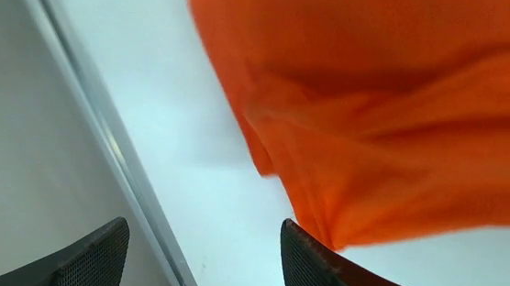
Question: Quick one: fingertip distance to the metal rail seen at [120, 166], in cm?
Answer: 14.7cm

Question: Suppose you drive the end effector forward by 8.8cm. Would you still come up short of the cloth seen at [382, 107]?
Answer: no

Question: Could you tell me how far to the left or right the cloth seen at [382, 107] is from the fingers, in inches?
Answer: right 3.4in

